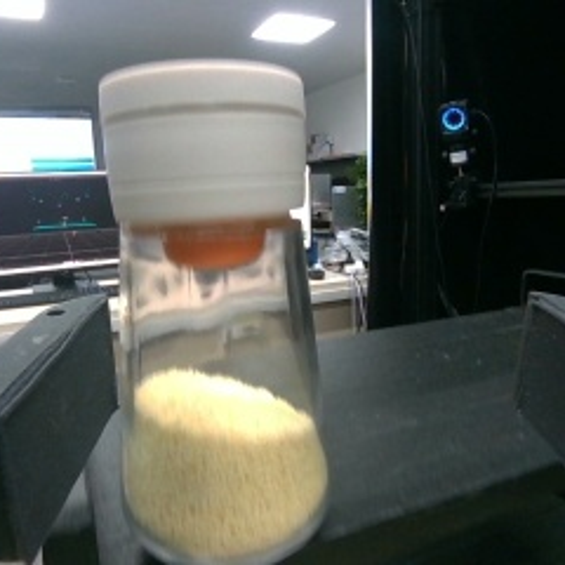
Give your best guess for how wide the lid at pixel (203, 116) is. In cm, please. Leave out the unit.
5.1
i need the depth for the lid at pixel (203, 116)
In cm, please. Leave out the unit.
11.8
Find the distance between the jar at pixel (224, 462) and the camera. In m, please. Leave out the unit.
0.132
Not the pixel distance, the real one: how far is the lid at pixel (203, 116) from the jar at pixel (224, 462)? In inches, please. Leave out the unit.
3.4
